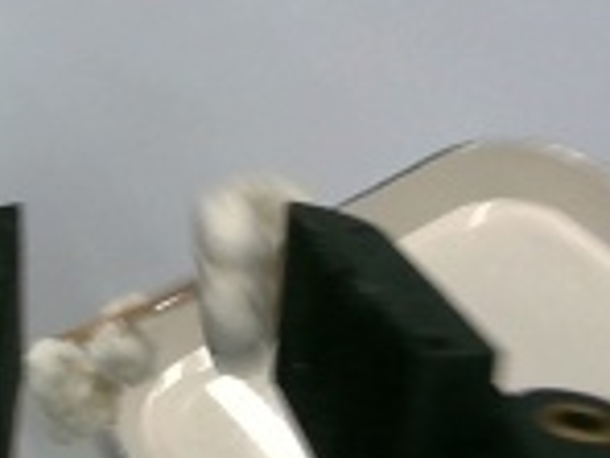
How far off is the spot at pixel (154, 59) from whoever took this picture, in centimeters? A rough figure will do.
35
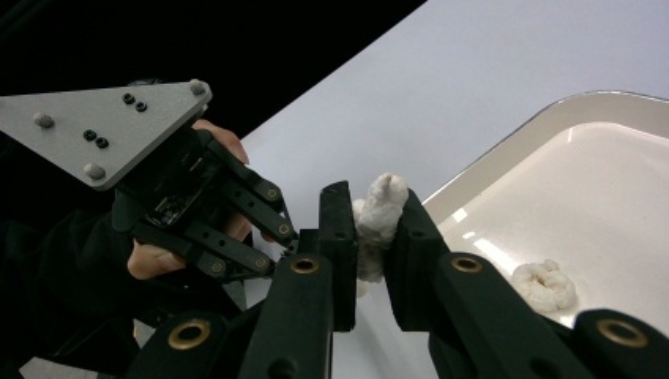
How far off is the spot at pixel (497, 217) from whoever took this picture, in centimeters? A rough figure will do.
20
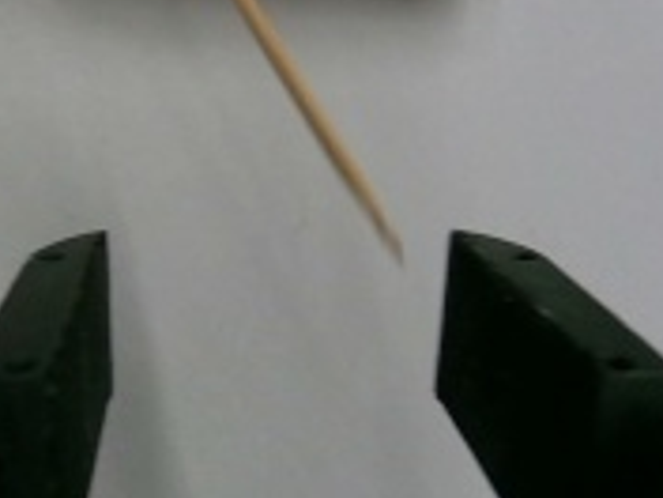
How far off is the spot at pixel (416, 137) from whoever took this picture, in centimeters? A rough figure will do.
20
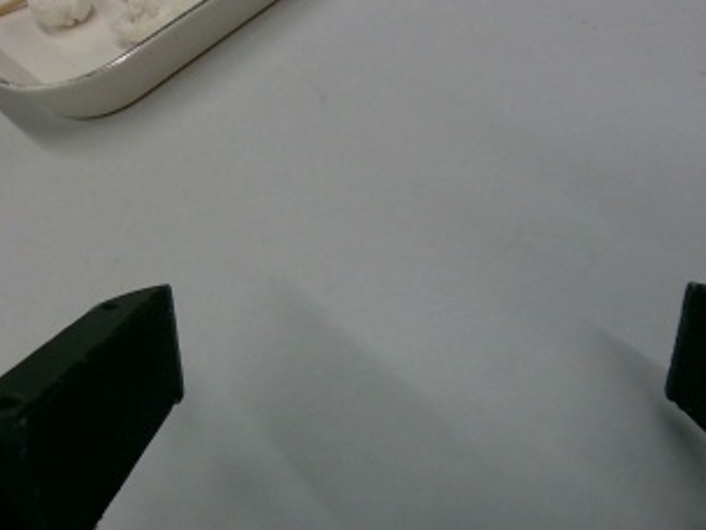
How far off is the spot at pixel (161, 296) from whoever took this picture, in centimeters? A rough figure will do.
8
